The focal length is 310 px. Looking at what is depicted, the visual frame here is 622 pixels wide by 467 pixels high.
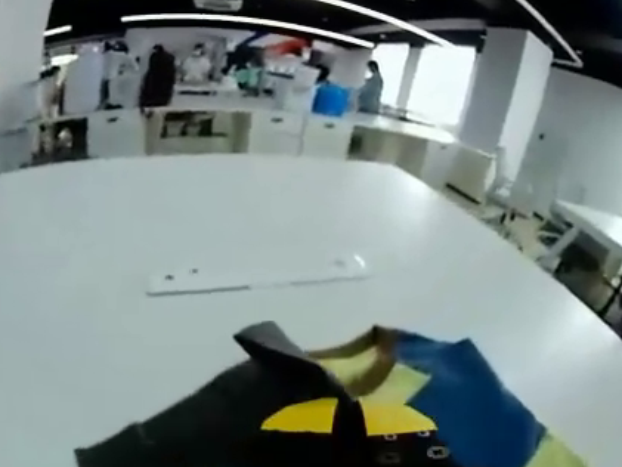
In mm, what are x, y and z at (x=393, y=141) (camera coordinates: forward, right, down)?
(2995, 809, -944)

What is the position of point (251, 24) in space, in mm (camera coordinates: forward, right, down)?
(4979, -1229, -4018)

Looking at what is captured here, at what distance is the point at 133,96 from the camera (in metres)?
1.73

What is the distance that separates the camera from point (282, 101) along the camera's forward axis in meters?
2.23

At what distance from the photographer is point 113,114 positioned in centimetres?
167.4

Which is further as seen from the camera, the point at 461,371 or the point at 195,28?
the point at 195,28

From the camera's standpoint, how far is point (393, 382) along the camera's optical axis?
261mm

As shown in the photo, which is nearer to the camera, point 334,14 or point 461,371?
point 461,371

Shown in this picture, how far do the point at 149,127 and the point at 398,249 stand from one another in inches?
80.19

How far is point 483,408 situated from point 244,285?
0.973 feet

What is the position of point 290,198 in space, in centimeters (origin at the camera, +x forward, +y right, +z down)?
(63.1, -4.2, -7.0)

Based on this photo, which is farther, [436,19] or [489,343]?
[436,19]

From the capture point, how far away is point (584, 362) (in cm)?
29.7

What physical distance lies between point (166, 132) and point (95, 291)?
4.60m

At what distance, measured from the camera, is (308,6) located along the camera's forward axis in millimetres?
4669

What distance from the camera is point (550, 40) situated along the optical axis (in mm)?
2639

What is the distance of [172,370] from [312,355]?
134mm

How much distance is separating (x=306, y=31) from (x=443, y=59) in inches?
105.67

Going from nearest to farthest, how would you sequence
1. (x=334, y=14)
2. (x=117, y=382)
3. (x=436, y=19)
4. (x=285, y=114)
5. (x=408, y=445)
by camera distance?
(x=408, y=445), (x=117, y=382), (x=285, y=114), (x=436, y=19), (x=334, y=14)

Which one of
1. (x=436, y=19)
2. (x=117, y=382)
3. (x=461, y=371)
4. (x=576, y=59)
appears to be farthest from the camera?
(x=436, y=19)

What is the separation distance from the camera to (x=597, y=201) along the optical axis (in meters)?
2.77

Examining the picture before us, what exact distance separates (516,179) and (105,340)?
4.72 metres

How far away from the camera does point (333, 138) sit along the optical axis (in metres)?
2.31
